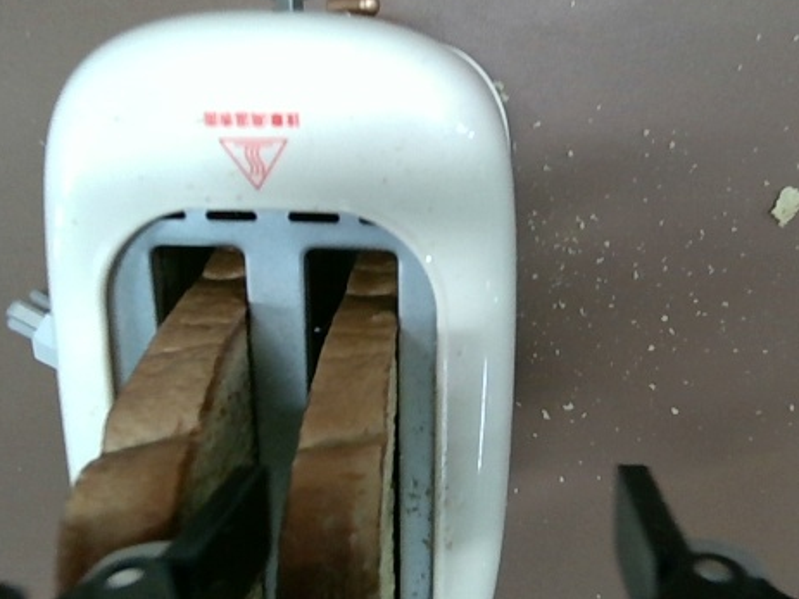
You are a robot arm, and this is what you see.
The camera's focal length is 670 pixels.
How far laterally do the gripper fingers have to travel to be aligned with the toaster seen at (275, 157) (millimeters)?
42mm left.
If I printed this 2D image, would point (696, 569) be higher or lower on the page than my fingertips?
Point (696, 569) is lower in the 2D image.
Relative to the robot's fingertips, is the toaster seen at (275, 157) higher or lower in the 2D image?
The toaster seen at (275, 157) is higher in the 2D image.
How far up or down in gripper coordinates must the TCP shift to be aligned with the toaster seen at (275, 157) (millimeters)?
Move 81mm up.
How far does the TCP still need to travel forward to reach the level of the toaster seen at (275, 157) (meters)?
0.011m from the fingertips.
